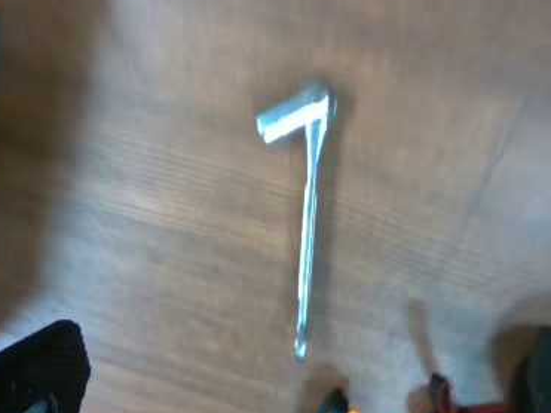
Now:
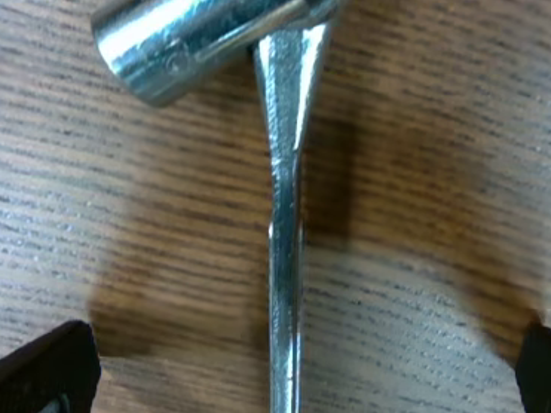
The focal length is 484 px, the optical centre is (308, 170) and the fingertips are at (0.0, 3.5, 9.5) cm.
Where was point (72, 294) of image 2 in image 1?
[216, 225]
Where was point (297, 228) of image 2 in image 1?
[315, 191]
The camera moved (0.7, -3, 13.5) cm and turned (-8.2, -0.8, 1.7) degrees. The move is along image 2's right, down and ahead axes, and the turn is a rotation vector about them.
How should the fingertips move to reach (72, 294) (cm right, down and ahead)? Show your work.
Same point in image 1: (216, 225)
Lens distortion: small
Corrected for the turn = (216, 225) rotated by (8.2, 0.8, -1.7) degrees = (224, 158)
Shift in x = 224 - 72 = 152 px
Pixels from centre = 224 - 308 = -84 px
Depth = (focal length * move right - pixels from centre * move ahead) / shift = (484 * 0.7 - (-84) * 13.5) / 152 = (338.8 - (-1134)) / 152 = 1472.8 / 152 = 9.7 cm
Right of the camera = (x - centre x) * depth / focal length = (72 - 308) * 9.7 / 484 = -4.7 cm
Down from the camera = (y - centre y) * depth / focal length = (294 - 170) * 9.7 / 484 = 2.5 cm
From the fingertips = (right, down, depth) - fingertips = (-4.7, 2.5, 9.7) - (0.0, 3.5, 9.5) = (-4.7, -1.0, 0.2) cm
Between the fingers? maybe
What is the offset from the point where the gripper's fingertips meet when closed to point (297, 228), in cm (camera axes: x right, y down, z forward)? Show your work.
Same point in image 1: (315, 191)
Lens distortion: small
Corrected for the turn = (315, 191) rotated by (8.2, 0.8, -1.7) degrees = (321, 121)
Shift in y = 121 - 228 = -107 px
Pixels from centre = 121 - 170 = -49 px
Depth = (focal length * move down - pixels from centre * move ahead) / shift = (484 * (-3) - (-49) * 13.5) / (-107) = (-1452 - (-661.5)) / (-107) = -790.5 / (-107) = 7.4 cm
Right of the camera = (x - centre x) * depth / focal length = (297 - 308) * 7.4 / 484 = -0.2 cm
Down from the camera = (y - centre y) * depth / focal length = (228 - 170) * 7.4 / 484 = 0.9 cm
From the fingertips = (right, down, depth) - fingertips = (-0.2, 0.9, 7.4) - (0.0, 3.5, 9.5) = (-0.2, -2.6, -2.1) cm
Between the fingers? no
